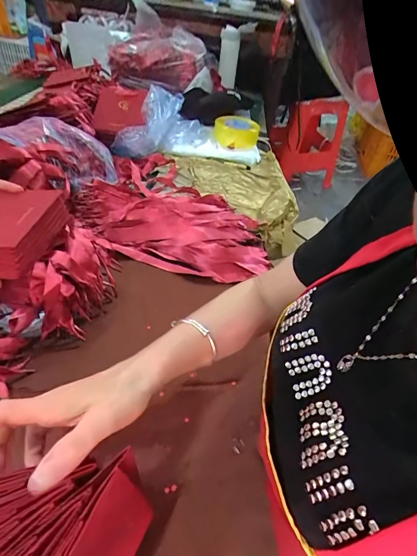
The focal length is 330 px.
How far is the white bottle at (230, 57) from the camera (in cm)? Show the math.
Opposite edges: (231, 25), (227, 89)
True span: about 22.2 cm
Apparent span = sqrt((231 - 227)^2 + (89 - 25)^2) = 64 px
Depth = focal length * true span / apparent span = 330 * 22.2 / 64 = 114.5 cm
